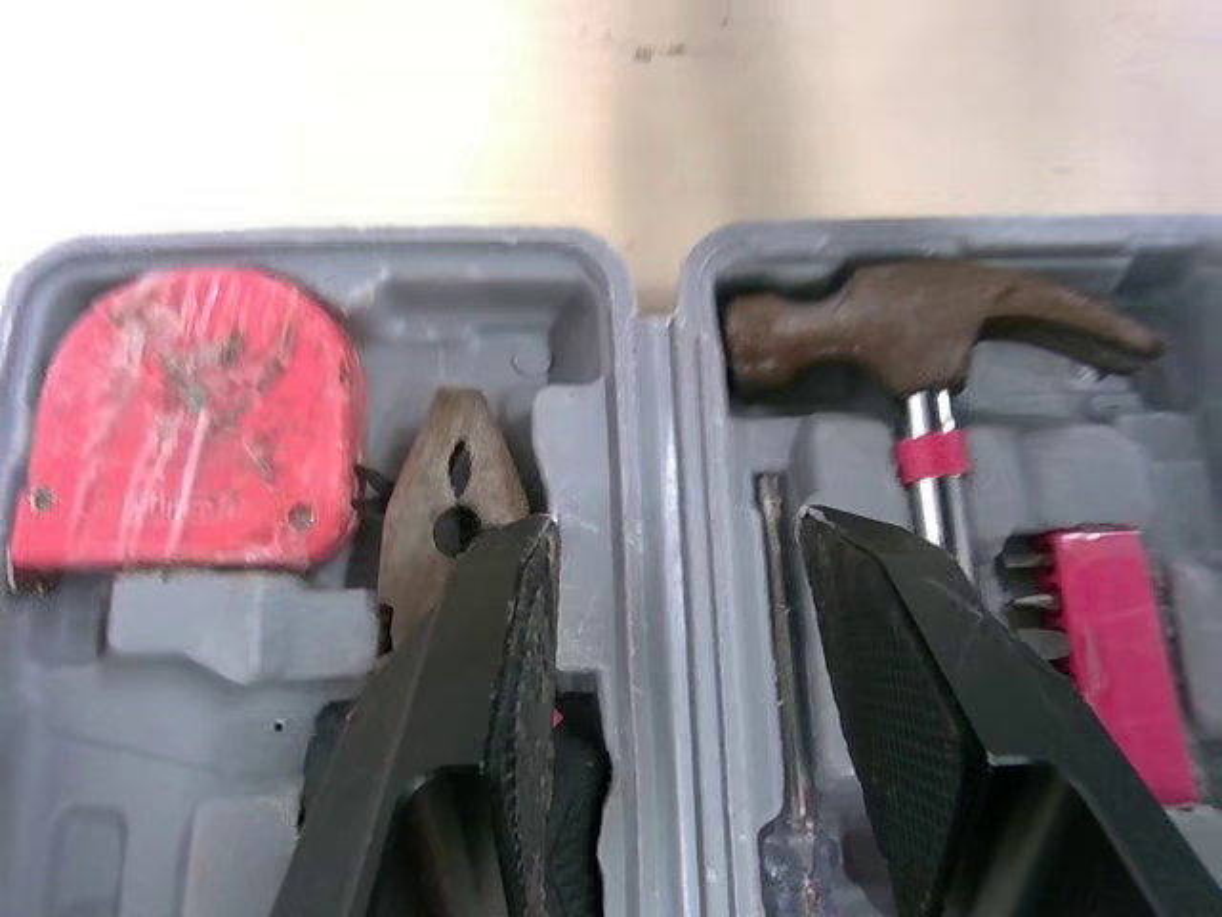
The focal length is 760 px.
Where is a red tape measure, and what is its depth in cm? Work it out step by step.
Position in the image: (182, 421)
Edges: (34, 429), (365, 412)
Span in pixels = sqrt((365 - 34)^2 + (429 - 412)^2) = 331 px
True span: about 5.8 cm
Distance = focal length * true span / span in pixels = 760 * 5.8 / 331 = 13.3 cm
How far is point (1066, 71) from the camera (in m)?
0.177
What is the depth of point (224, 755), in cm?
12.5
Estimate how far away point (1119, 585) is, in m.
0.130
